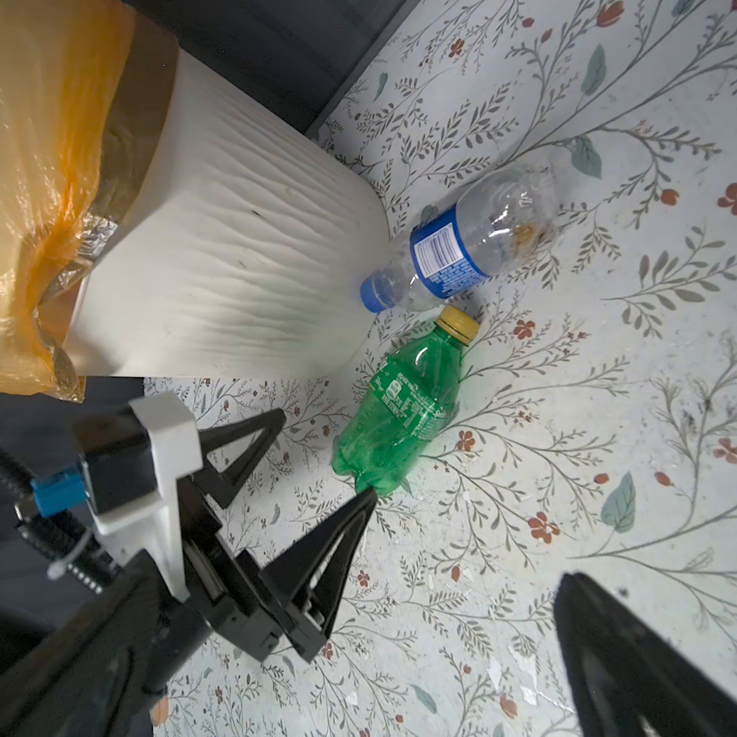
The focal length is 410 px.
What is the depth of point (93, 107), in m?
0.207
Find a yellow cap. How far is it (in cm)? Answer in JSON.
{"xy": [453, 320], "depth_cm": 30.9}
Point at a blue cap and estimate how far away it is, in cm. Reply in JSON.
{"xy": [371, 295], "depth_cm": 35.2}
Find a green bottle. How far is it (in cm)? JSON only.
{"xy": [408, 408], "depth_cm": 31.4}
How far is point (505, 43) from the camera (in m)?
0.330
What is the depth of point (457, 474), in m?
0.323
